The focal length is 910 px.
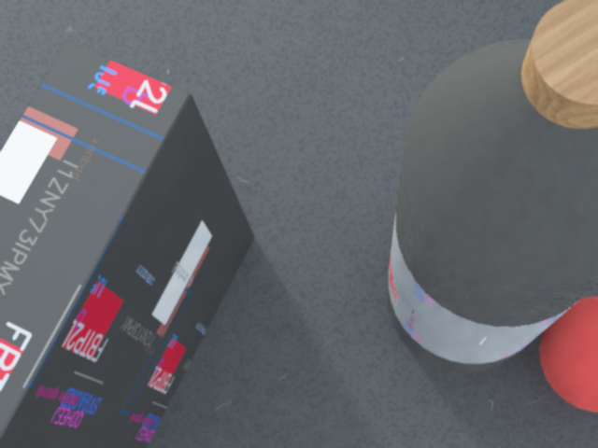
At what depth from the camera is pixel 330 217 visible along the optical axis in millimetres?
544

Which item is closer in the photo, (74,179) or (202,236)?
(74,179)

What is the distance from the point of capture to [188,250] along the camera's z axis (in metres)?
0.43

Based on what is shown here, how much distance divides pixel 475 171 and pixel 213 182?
173 millimetres

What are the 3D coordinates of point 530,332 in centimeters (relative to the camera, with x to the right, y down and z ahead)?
(10.0, 4.7, 39.1)

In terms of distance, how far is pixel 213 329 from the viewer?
1.737 feet

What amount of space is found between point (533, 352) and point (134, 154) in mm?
280

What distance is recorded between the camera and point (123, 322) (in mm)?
383

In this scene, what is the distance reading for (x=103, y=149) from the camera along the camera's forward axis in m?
0.34

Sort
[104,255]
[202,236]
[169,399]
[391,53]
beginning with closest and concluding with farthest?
[104,255], [202,236], [169,399], [391,53]

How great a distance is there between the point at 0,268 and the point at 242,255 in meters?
0.22

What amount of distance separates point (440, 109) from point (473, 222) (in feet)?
0.12

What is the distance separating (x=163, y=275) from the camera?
40.6cm

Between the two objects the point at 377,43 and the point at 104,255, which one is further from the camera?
the point at 377,43

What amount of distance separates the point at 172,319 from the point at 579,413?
0.760 feet

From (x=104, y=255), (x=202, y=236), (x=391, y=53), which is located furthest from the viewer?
(x=391, y=53)

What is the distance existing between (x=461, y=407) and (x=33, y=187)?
28.1 centimetres

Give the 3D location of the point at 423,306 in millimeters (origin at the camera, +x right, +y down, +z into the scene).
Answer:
(54, 36, 394)

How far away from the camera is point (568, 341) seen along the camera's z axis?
1.525ft

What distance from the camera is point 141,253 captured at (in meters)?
0.37

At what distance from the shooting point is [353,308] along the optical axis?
20.76 inches

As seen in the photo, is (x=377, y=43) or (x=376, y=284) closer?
(x=376, y=284)

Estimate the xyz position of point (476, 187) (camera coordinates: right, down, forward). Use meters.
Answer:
(0.054, -0.011, 0.273)
